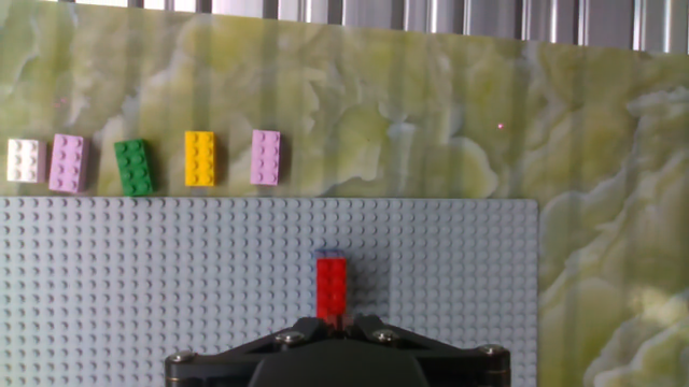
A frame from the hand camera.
Operator: Before I go further, how long is the green brick at [130, 149]?
Robot: 31 millimeters
Operator: Before I go further, how long is the yellow brick at [199, 140]?
Robot: 31 millimeters
Operator: Before I go further, how long is the pink brick at [70, 145]?
Robot: 32 millimeters
Operator: Could you tell me the width of the pink brick at [70, 145]?
Robot: 18 millimeters
Operator: Tell me the distance from the viewpoint to the grey baseplate.
Robot: 289 millimeters
Operator: Is the breadth of the yellow brick at [199, 140] smaller than 30 millimeters?
Robot: Yes
